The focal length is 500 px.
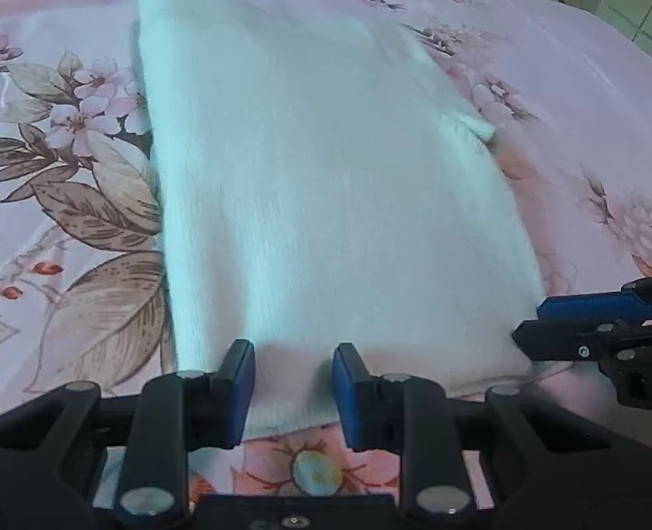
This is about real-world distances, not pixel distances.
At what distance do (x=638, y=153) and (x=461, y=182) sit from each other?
1.080ft

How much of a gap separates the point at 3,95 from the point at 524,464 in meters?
0.275

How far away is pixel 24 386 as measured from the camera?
0.135m

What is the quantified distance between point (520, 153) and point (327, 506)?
331 mm

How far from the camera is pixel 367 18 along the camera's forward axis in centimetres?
42.0

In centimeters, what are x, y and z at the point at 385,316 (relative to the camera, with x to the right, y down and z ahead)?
(2.2, 1.9, 18.5)

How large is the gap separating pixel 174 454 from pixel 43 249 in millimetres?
132

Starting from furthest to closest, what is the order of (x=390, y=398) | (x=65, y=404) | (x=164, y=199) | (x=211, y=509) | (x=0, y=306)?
1. (x=164, y=199)
2. (x=0, y=306)
3. (x=390, y=398)
4. (x=65, y=404)
5. (x=211, y=509)

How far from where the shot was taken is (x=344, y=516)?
0.061 metres

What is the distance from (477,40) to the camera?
0.475m

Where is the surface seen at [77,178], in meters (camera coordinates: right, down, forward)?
(-0.108, -0.037, 0.198)

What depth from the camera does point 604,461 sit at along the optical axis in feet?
0.218

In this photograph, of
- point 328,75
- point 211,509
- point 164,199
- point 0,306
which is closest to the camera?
point 211,509

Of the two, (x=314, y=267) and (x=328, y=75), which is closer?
(x=314, y=267)

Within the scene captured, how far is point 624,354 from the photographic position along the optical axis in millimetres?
152

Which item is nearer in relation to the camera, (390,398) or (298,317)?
(390,398)

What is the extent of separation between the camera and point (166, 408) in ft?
0.300

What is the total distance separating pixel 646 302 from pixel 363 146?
150 mm

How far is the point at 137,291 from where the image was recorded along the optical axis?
175mm

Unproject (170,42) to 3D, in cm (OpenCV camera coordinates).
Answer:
(-8.0, -11.5, 23.4)

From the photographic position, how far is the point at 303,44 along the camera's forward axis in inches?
10.38

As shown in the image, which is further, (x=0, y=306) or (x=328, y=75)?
(x=328, y=75)

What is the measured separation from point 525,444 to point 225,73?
21.0cm
